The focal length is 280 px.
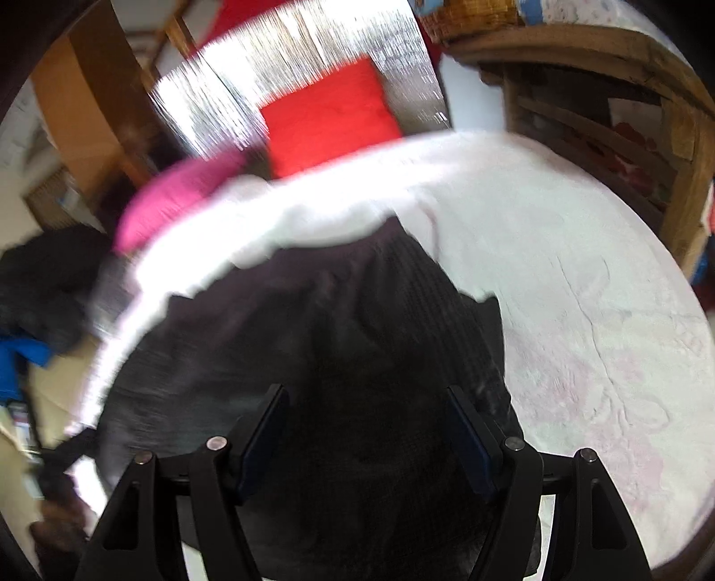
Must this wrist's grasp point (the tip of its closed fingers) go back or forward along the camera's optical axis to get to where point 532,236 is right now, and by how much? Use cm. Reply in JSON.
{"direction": "forward", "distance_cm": 12.4}

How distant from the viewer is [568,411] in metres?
0.145

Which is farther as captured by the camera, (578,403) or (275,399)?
(578,403)

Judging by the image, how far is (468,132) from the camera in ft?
1.727

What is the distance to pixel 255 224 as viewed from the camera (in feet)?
1.666

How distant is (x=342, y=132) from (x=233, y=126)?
0.482 meters

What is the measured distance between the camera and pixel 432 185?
37.6 cm

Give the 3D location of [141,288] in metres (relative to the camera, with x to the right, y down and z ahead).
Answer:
(-0.662, -0.082, 0.634)

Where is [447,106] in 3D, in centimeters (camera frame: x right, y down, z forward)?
(30.0, -73.0, 72.7)

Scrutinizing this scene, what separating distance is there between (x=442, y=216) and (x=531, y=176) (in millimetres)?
185

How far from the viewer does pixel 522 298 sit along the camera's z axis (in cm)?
21.3

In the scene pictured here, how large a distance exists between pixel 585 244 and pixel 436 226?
0.591ft

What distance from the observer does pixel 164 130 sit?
70.2 centimetres

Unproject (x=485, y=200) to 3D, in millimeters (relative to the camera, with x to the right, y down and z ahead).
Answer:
(161, -151, 315)

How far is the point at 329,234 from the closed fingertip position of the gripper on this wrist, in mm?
291

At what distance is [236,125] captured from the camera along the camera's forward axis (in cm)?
76.2

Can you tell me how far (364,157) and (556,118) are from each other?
0.599m

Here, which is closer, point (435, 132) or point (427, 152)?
point (427, 152)

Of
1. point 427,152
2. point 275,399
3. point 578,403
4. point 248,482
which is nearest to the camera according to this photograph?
point 248,482

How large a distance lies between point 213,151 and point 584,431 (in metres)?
1.243

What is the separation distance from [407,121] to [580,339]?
0.919m

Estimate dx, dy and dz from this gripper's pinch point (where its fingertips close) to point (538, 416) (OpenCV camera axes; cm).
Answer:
(12.0, 3.2, 2.3)

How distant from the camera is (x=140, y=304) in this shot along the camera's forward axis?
0.565 meters

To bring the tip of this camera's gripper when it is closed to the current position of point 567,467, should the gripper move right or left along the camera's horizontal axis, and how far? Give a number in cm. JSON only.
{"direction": "right", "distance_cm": 6.3}

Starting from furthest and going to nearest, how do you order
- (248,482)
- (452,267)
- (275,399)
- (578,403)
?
(452,267)
(578,403)
(275,399)
(248,482)

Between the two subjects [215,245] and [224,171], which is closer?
[215,245]

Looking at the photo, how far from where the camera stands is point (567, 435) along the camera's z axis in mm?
136
